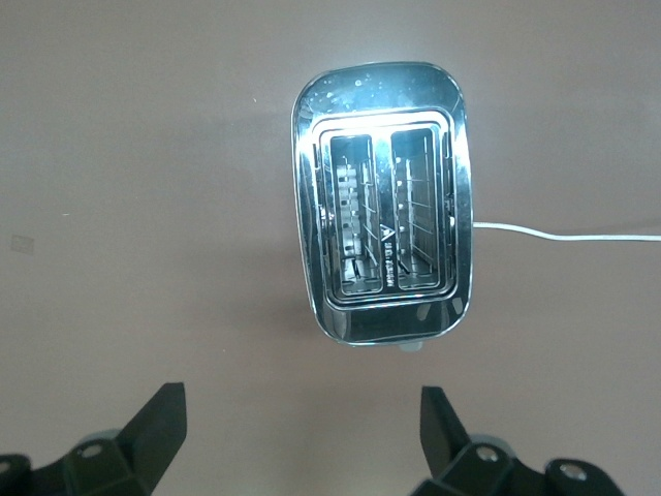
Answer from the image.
**Please report the distance between the lens and the toaster. [inches]
Not visible? Then just say missing.**
14.0

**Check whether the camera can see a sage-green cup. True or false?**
False.

